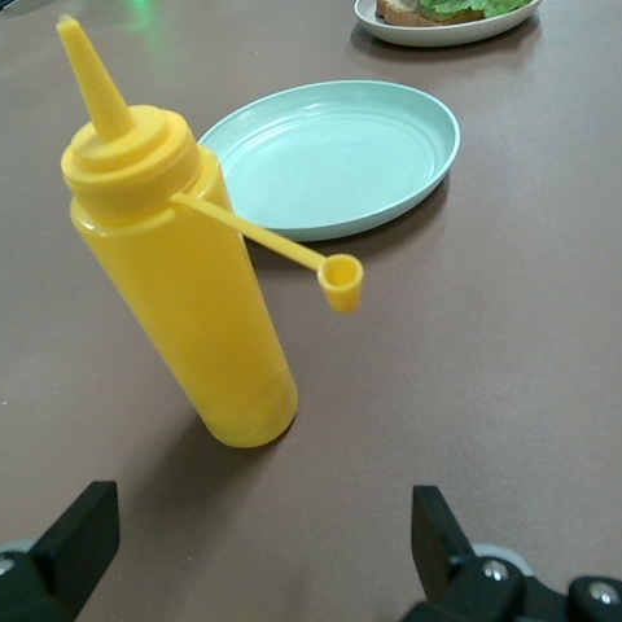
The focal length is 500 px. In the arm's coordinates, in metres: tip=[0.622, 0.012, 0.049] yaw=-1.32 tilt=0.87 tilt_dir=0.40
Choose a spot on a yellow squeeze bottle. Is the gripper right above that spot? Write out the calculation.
Yellow squeeze bottle: at (145, 184)
Spot straight below the gripper: (300, 547)
Offset right in the picture ≈ -0.014 m
Offset up in the picture ≈ 0.048 m
Picture right, in the arm's axes = (cos(yaw), sin(yaw)) = (cos(-1.32), sin(-1.32)) = (0.248, -0.969)
Picture up, in the arm's axes = (-sin(yaw), cos(yaw)) = (0.969, 0.248)
Move = offset right × picture right + offset up × picture up = -0.014 × (0.248, -0.969) + 0.048 × (0.969, 0.248) = (0.043, 0.025) m
Target = tip + move = (0.622, 0.012) + (0.043, 0.025) = (0.665, 0.037) m
Length of the move = √(0.043² + 0.025²) = 0.050 m
Lined up (within 0.02 m)? 0.050 ≥ 0.02, so no
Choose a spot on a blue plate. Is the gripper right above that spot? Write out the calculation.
Blue plate: at (327, 161)
Spot straight below the gripper: (300, 547)
Offset right in the picture ≈ 0.026 m
Offset up in the picture ≈ 0.277 m
Picture right, in the arm's axes = (cos(yaw), sin(yaw)) = (cos(-1.32), sin(-1.32)) = (0.248, -0.969)
Picture up, in the arm's axes = (-sin(yaw), cos(yaw)) = (0.969, 0.248)
Move = offset right × picture right + offset up × picture up = 0.026 × (0.248, -0.969) + 0.277 × (0.969, 0.248) = (0.275, 0.044) m
Target = tip + move = (0.622, 0.012) + (0.275, 0.044) = (0.897, 0.056) m
Length of the move = √(0.275² + 0.044²) = 0.278 m
Lined up (within 0.02 m)? 0.278 ≥ 0.02, so no
